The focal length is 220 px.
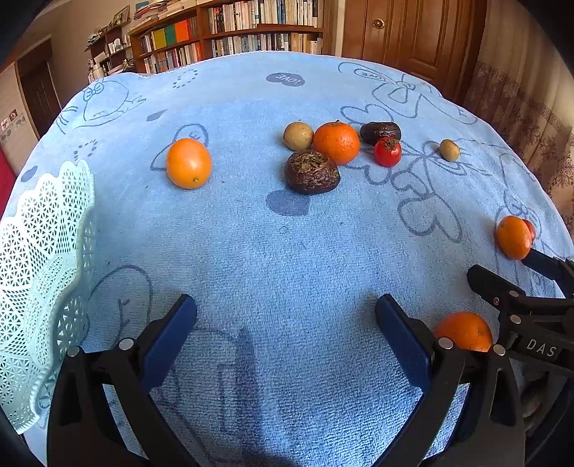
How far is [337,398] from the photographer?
80 mm

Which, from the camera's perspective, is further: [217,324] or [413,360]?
[217,324]

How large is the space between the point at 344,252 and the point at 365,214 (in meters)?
0.035

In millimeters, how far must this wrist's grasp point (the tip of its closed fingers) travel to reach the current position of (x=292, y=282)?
17

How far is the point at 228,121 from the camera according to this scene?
8.50 inches

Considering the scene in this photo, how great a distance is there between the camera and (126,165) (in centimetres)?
18.0

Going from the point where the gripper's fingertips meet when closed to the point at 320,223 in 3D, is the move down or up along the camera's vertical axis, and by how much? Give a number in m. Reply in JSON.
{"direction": "up", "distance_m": 0.042}

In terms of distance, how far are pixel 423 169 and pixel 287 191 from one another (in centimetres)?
13.9

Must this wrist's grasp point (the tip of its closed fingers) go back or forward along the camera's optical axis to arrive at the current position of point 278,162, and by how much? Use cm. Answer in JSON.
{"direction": "forward", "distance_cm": 4.5}

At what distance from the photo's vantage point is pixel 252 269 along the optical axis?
0.399 ft

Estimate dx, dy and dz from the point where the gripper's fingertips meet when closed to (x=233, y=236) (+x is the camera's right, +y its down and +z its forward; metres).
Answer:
(-0.032, -0.034, 0.004)

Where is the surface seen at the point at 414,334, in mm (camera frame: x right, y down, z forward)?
(52, 39, 70)

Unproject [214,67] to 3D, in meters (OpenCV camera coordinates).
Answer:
(-0.143, -0.341, 0.338)

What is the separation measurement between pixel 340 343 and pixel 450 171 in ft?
0.688

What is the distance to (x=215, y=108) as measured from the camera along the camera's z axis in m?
0.235

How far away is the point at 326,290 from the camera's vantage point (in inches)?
4.52

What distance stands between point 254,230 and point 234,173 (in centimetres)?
5.9

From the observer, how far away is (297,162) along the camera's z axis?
5.81 inches

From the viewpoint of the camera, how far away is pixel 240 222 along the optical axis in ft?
0.461

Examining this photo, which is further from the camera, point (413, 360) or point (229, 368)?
point (229, 368)

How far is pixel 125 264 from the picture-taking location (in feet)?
0.392

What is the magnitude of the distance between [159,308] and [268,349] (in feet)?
0.214

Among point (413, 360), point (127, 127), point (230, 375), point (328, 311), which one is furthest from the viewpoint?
point (127, 127)

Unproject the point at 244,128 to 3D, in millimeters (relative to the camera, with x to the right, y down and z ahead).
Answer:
(-41, -111, 207)

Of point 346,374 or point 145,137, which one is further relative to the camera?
point 145,137

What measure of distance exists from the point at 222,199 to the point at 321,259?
8.1 centimetres

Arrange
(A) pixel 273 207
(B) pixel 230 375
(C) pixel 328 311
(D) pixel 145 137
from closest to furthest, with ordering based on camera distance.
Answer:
(B) pixel 230 375 → (C) pixel 328 311 → (A) pixel 273 207 → (D) pixel 145 137
